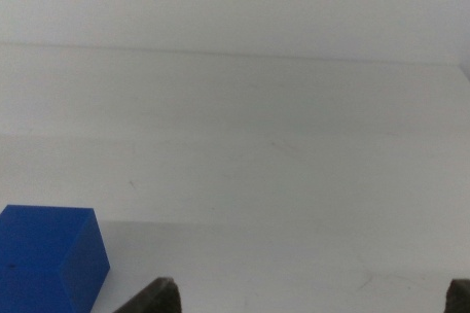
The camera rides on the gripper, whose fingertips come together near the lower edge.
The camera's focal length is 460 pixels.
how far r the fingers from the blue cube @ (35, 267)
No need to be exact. Estimated at 18 centimetres.
